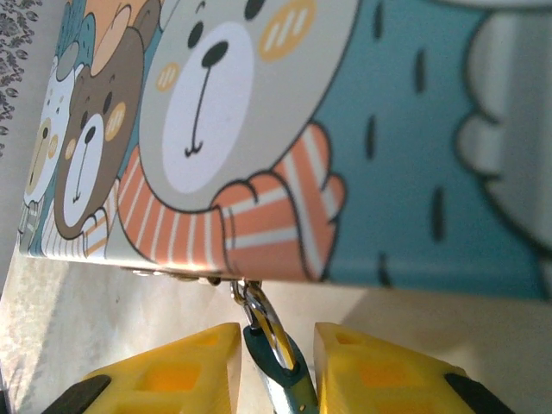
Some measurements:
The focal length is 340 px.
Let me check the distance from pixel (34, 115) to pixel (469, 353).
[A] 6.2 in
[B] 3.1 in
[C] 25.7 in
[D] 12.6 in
[C]
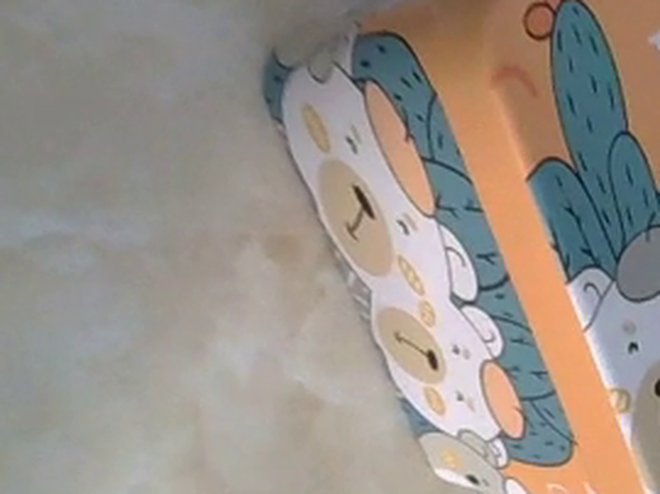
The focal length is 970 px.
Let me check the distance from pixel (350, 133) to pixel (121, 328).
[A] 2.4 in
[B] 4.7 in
[A]
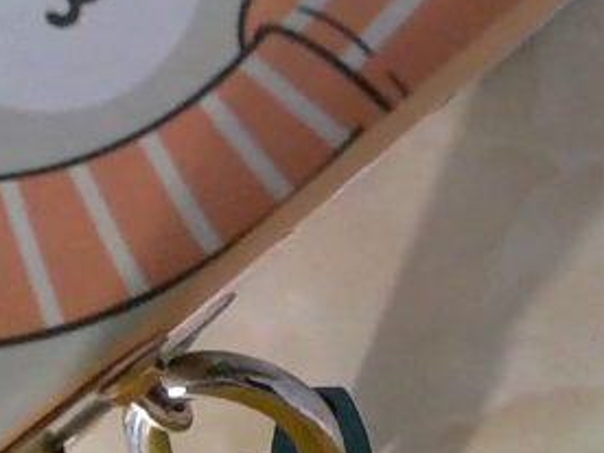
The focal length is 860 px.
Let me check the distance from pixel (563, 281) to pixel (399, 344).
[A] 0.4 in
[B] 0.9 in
[B]
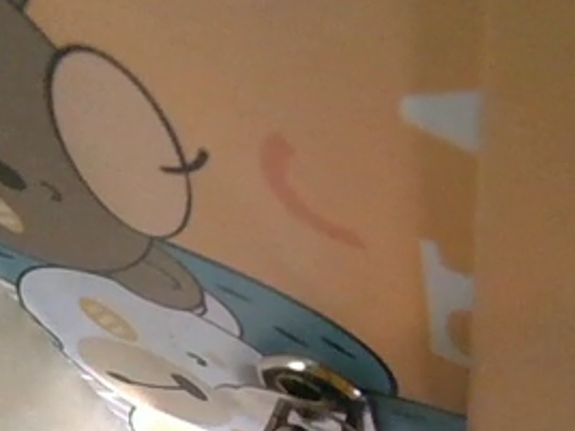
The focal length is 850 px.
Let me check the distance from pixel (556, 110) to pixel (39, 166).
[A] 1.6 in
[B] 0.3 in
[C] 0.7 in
[A]
